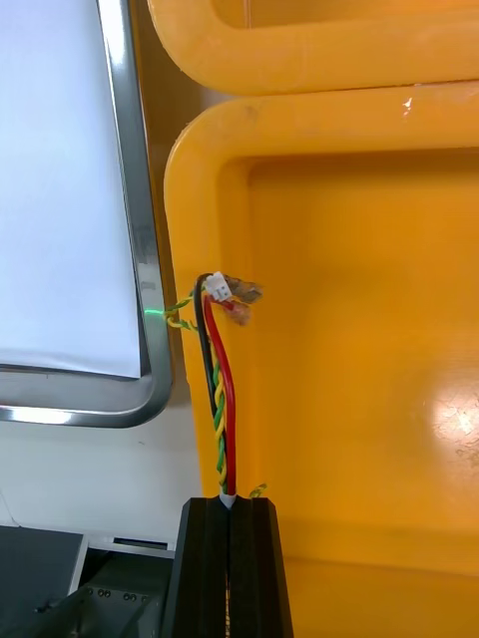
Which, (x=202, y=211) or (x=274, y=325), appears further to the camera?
(x=274, y=325)

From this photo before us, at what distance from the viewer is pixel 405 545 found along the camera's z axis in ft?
0.854

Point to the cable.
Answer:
(222, 400)

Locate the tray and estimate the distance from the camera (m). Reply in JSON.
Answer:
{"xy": [141, 249], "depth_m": 0.170}

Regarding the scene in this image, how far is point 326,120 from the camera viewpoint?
105 mm

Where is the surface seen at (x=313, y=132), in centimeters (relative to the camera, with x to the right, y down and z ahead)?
(2.3, -5.1, 10.7)

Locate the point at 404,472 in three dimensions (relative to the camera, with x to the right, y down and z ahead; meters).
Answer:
(0.104, 0.092, 0.235)

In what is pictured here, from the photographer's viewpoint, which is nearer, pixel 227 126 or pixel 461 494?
pixel 227 126

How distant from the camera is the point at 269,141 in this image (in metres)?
0.109

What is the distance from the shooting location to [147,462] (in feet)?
0.868

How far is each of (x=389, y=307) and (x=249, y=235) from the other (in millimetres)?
77

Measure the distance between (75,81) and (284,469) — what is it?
23.5 centimetres

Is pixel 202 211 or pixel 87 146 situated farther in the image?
pixel 87 146

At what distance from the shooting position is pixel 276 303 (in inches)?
7.90

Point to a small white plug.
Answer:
[218,288]

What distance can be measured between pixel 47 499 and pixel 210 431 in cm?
21.5

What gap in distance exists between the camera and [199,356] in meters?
0.143

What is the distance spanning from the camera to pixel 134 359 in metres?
0.221

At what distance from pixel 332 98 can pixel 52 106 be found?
0.132m

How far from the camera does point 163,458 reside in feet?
0.856
